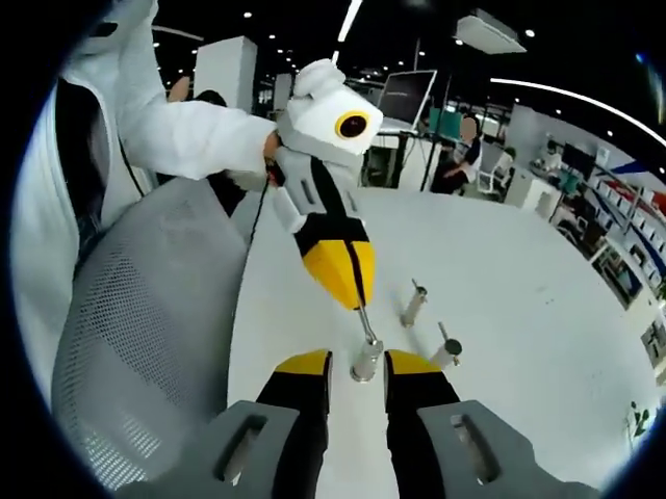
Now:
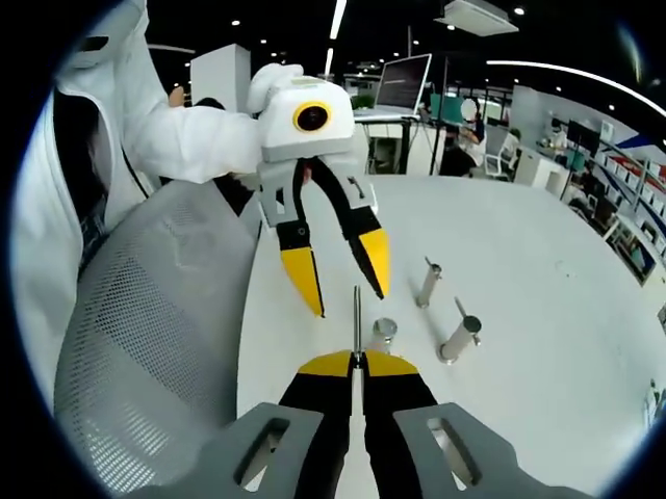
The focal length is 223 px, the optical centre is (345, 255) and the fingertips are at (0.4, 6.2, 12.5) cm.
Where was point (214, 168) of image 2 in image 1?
[210, 165]
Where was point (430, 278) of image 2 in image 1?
[415, 299]
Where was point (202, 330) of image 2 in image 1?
[189, 331]
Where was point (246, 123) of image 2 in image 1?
[244, 120]
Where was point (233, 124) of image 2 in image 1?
[232, 120]
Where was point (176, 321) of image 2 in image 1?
[166, 322]
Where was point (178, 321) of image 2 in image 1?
[167, 322]
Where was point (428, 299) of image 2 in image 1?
[413, 320]
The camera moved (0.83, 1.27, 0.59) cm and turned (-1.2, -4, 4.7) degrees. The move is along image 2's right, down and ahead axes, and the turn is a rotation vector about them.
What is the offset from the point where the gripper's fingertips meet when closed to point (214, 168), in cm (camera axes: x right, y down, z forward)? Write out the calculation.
In image 1: (210, 165)
Lens distortion: too large to triangulate
Estimated depth ≈ 22.7 cm
Right of the camera ≈ -16.3 cm
Down from the camera ≈ -10.8 cm
From the fingertips = (right, down, depth) - fingertips = (-16.3, -10.8, 22.7) - (0.4, 6.2, 12.5) = (-16.7, -17.0, 10.2) cm
Between the fingers? no
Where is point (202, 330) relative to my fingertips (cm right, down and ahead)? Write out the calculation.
In image 1: (189, 331)
Lens distortion: too large to triangulate
Estimated depth ≈ 21.3 cm
Right of the camera ≈ -17.0 cm
Down from the camera ≈ 8.8 cm
From the fingertips = (right, down, depth) - fingertips = (-17.0, 8.8, 21.3) - (0.4, 6.2, 12.5) = (-17.4, 2.6, 8.8) cm
Between the fingers? no
